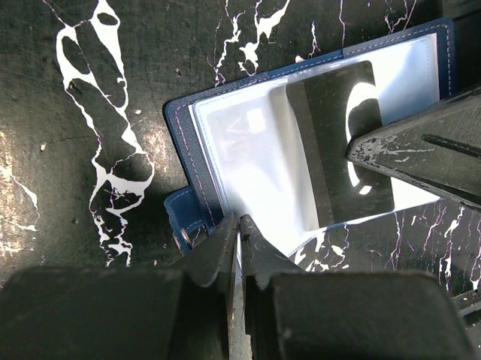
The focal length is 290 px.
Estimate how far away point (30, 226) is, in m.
0.117
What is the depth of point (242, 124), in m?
0.146
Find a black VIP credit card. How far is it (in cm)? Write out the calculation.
Location: (334, 104)
Opposite edges: (327, 73), (361, 216)
Size in the image = sqrt((361 - 327)^2 + (216 - 73)^2) = 147 px
Physical size: about 8.4 cm
Distance = focal length * physical size / size in the image = 290 * 8.4 / 147 = 16.6 cm
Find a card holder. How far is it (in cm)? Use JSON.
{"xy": [246, 165], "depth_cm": 15.0}
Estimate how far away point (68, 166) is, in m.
0.120
